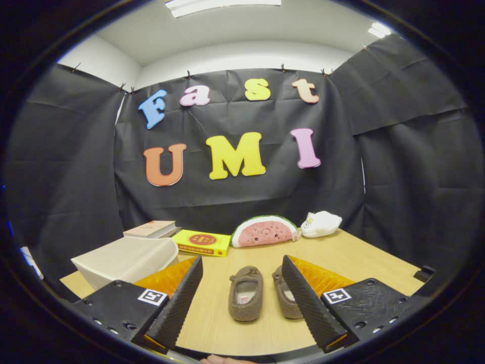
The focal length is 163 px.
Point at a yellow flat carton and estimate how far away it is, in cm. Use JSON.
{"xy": [202, 242], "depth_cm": 62.8}
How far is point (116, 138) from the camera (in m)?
1.00
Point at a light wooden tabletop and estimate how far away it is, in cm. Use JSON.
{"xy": [364, 258], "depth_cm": 40.1}
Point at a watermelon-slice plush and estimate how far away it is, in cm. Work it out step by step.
Location: (264, 232)
Opposite edges: (232, 234), (295, 227)
Span in the image = √((295 − 232)² + (234 − 227)²) = 63 px
True span ≈ 28.5 cm
Depth = focal length × true span ÷ span in the image = 163 × 28.5 ÷ 63 = 73.7 cm
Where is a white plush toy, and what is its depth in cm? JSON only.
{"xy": [320, 224], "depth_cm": 66.7}
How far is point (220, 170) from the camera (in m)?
1.03
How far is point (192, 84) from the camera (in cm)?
105.8
